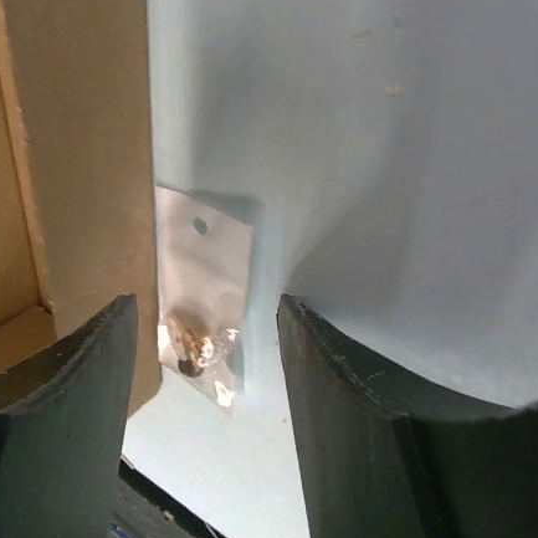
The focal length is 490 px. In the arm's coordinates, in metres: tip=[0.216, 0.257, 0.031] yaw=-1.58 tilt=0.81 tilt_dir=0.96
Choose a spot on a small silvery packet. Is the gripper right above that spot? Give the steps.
Small silvery packet: pixel (206, 276)
Going straight down, the gripper lands at: (242, 282)
Gap right in the image: about -0.015 m
Gap up in the image: about -0.003 m
Image right, in the arm's axes = (cos(yaw), sin(yaw)) = (cos(-1.58), sin(-1.58)) = (-0.009, -1.000)
Image up, in the arm's axes = (-sin(yaw), cos(yaw)) = (1.000, -0.009)
Move = gap right * image right + gap up * image up = -0.015 * (-0.009, -1.000) + (-0.003) * (1.000, -0.009) = (-0.003, 0.015) m
Target = tip + move = (0.216, 0.257) + (-0.003, 0.015) = (0.213, 0.272) m
Distance to move = sqrt((-0.003)^2 + 0.015^2) = 0.015 m
Lined up (within 0.02 m)? 0.015 < 0.02, so yes
